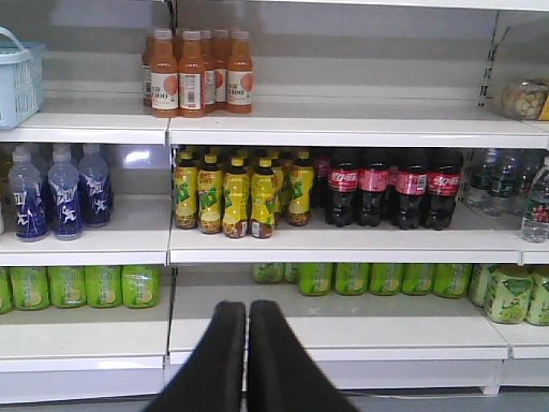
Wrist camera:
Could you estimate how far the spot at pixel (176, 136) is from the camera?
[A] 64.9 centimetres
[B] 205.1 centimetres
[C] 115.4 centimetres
[C] 115.4 centimetres
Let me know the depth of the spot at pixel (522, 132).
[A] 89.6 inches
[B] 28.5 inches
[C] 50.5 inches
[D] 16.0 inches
[C] 50.5 inches
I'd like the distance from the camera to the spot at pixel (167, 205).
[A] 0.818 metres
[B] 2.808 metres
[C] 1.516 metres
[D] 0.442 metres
[C] 1.516 metres
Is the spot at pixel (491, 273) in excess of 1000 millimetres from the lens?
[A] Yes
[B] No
[A] Yes
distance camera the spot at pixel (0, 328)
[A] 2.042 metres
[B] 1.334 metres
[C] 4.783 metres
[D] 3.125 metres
[B] 1.334 metres
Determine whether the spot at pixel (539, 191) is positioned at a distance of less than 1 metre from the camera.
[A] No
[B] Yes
[A] No
